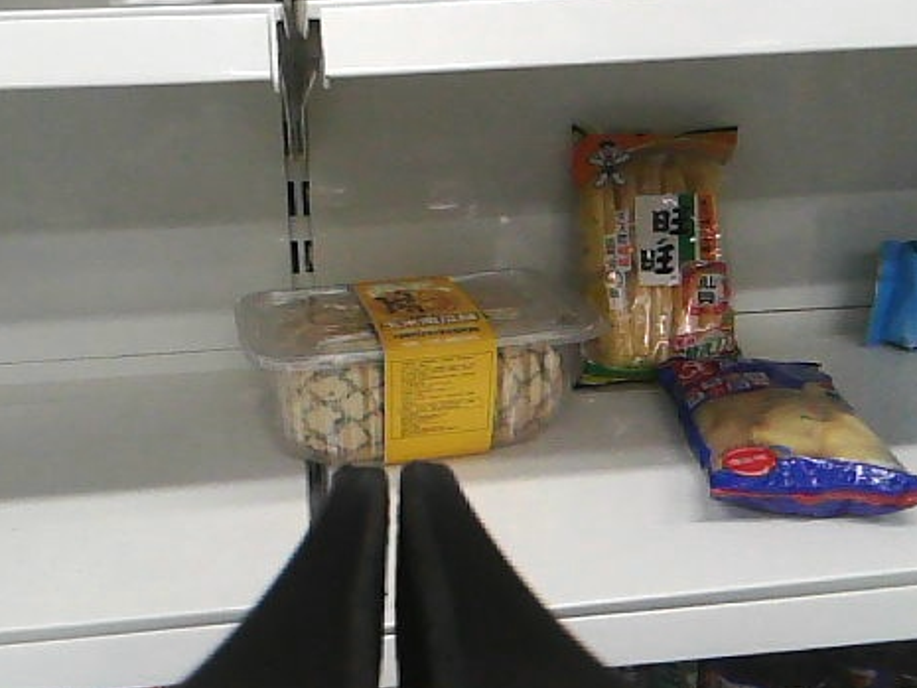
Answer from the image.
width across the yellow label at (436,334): 0.071 m
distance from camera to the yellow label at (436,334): 0.617 m
